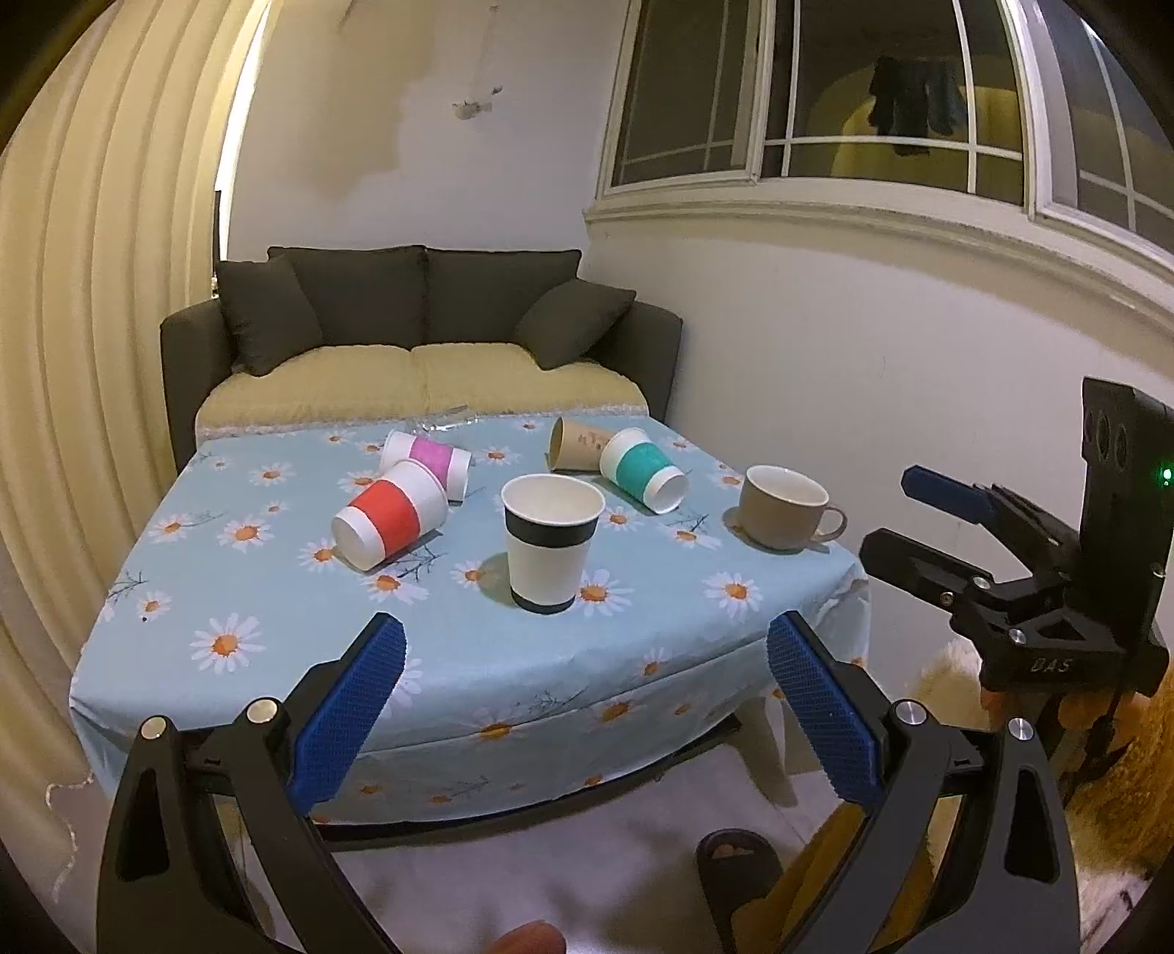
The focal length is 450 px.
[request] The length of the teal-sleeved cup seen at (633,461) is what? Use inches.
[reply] 4.3 inches
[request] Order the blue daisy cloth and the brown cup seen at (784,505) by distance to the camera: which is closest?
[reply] The blue daisy cloth
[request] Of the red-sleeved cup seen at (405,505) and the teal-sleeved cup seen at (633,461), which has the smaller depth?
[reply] The red-sleeved cup
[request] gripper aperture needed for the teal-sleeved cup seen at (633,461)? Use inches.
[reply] 2.4 inches
